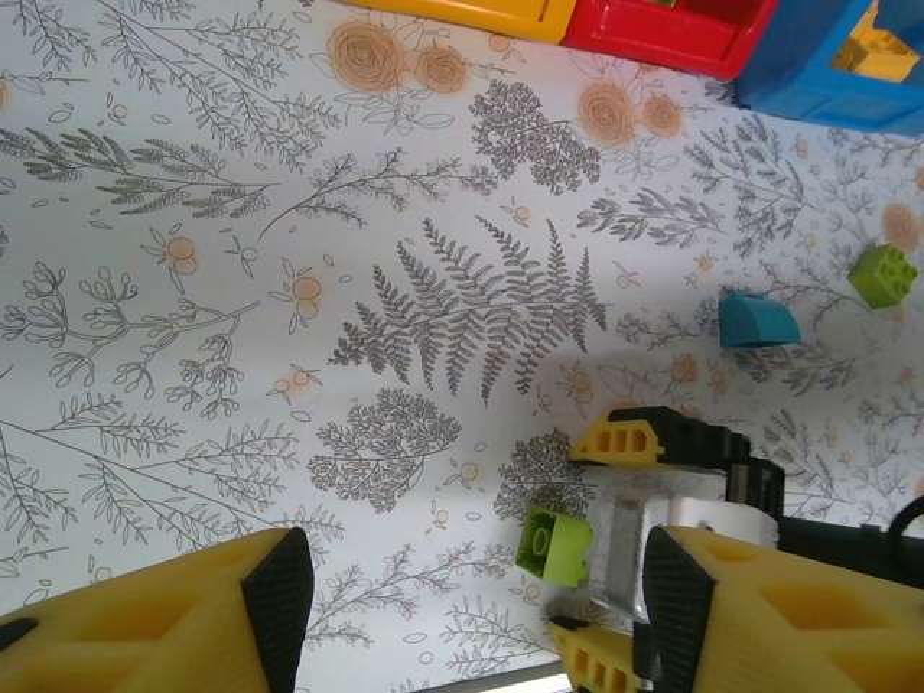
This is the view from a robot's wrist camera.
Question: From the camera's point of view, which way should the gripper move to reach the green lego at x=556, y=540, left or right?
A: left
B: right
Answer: B: right

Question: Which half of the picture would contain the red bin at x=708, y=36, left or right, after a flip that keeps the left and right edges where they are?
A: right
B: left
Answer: A: right

